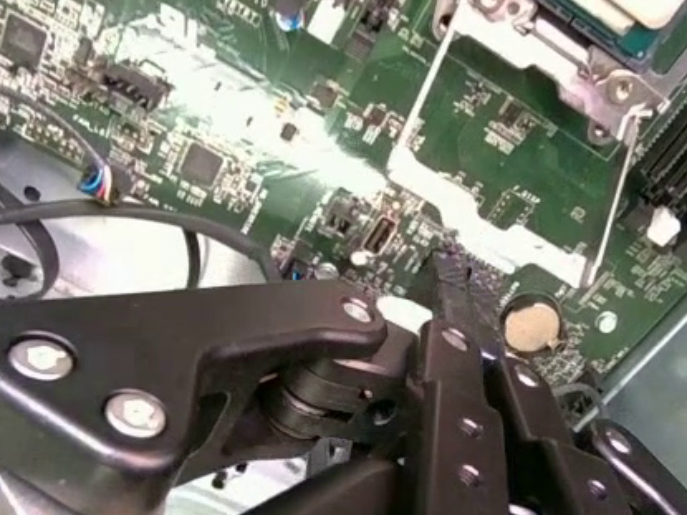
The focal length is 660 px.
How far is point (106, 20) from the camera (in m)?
0.18
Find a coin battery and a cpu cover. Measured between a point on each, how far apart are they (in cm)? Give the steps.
Coin battery: at (530, 323), depth ~ 23.1 cm
Cpu cover: at (538, 45), depth ~ 17.9 cm
Gap in the image plane ~ 7.5 cm
Depth gap = 23.1 - 17.9 = 5.2 cm
Total distance = sqrt(gap in the image plane**2 + depth gap**2) = sqrt(7.5**2 + 5.2**2) = 9.1 cm
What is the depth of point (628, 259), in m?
0.22
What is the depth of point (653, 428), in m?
0.22
